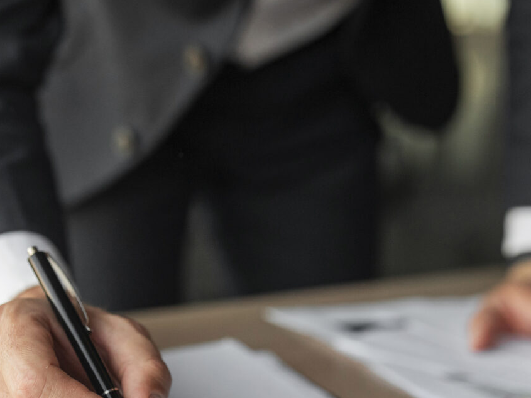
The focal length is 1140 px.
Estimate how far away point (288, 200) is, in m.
1.039
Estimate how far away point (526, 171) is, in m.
0.878
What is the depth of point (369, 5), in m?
0.930
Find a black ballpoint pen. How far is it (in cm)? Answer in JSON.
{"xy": [90, 355], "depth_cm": 49.2}
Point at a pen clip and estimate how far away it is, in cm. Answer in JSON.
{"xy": [68, 287], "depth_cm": 53.9}
